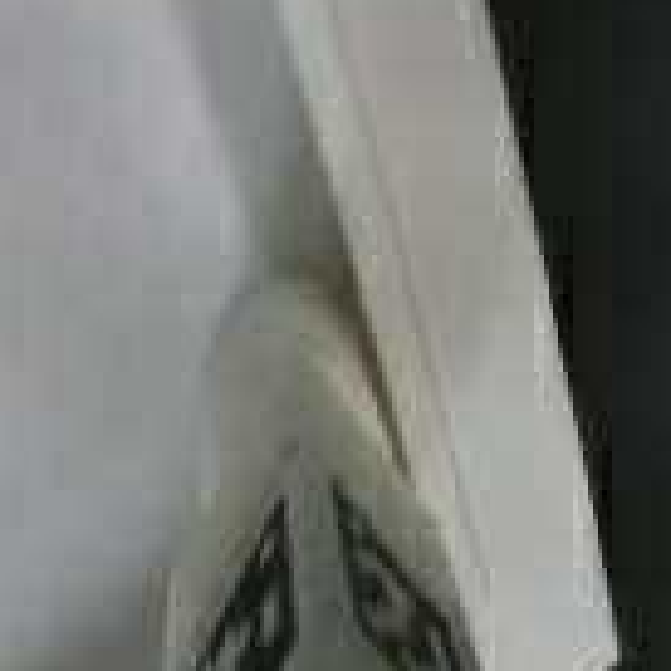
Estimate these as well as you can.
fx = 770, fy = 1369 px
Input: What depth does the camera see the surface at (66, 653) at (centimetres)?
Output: ~15.7 cm
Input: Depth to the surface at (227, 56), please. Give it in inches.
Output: ~5.5 in
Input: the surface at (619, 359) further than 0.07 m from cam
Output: yes
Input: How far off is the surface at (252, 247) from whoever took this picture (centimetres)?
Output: ~14.7 cm
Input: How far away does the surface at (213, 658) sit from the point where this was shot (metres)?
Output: ~0.091 m
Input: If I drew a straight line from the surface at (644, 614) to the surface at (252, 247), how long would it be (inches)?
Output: ~4.1 in
